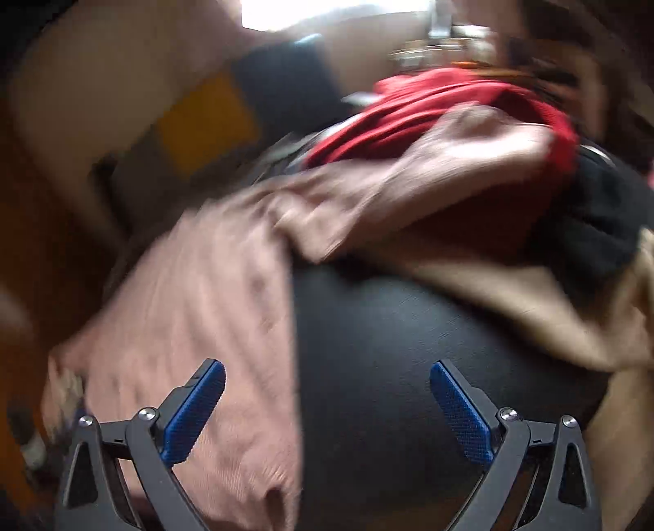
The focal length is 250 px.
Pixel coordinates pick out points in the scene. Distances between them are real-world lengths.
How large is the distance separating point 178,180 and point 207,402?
1.065 meters

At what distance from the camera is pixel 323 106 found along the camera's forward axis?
2.524ft

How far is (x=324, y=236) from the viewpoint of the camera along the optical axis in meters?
0.310

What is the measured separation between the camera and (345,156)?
1.120 ft

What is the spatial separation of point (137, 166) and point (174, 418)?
1176 mm

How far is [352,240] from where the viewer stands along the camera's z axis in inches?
10.90

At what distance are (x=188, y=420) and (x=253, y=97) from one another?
1.032 meters

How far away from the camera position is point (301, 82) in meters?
0.716

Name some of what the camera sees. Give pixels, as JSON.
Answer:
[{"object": "red garment", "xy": [446, 98]}, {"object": "tan cloth", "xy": [544, 302]}]

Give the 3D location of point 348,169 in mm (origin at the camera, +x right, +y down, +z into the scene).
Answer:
(38, -163, 334)

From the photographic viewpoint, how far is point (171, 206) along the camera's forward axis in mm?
873

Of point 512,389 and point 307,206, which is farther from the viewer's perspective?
point 307,206

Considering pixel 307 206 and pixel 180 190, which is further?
pixel 180 190

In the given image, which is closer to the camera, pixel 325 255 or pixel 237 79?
pixel 325 255

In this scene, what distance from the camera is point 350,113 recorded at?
30.59 inches

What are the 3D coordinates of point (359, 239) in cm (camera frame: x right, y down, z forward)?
(4.1, -4.8, 27.3)

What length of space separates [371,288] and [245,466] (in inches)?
9.19

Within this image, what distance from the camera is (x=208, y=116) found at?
756 millimetres
